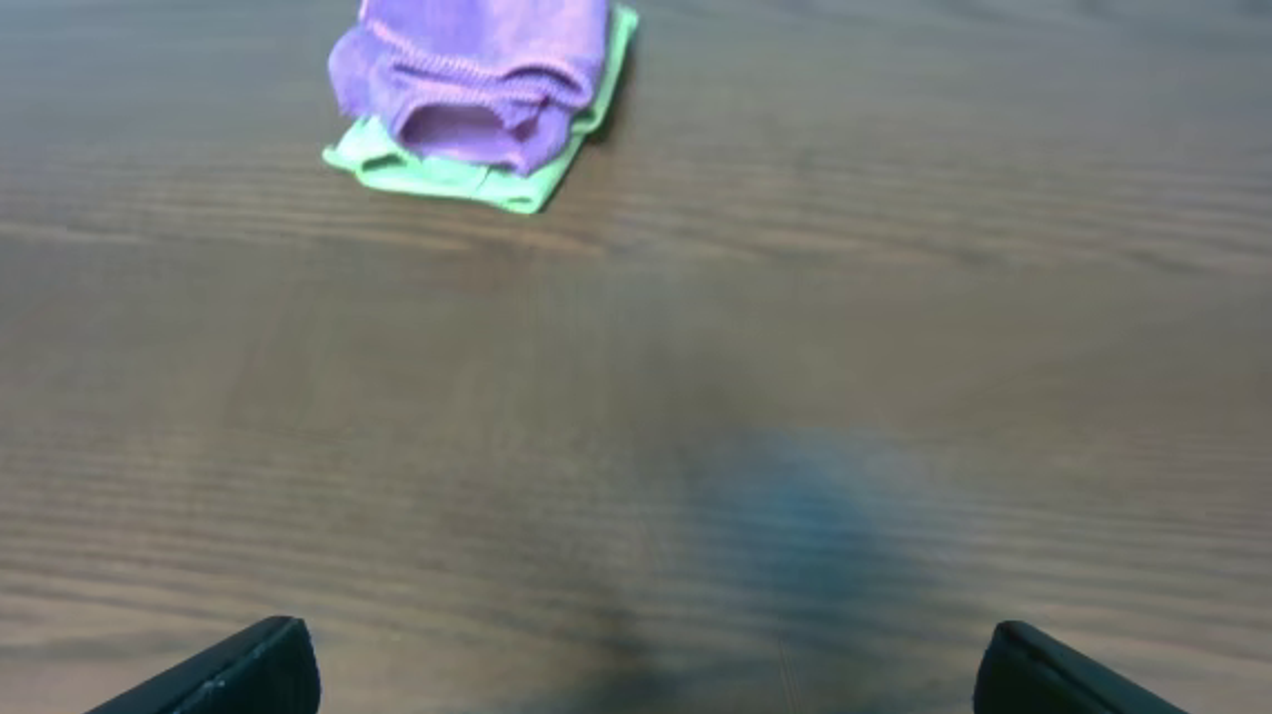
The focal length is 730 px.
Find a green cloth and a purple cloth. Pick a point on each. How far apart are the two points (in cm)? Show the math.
Green cloth: at (392, 170), depth ≈ 36.1 cm
Purple cloth: at (474, 70), depth ≈ 33.6 cm
Gap in the image plane ≈ 6.1 cm
Depth gap = 36.1 − 33.6 = 2.5 cm
Total distance = √(gap in the image plane² + depth gap²) = √(6.1² + 2.5²) = 6.6 cm
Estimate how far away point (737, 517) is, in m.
0.256
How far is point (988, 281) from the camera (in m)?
0.323
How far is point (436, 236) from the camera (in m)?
0.340
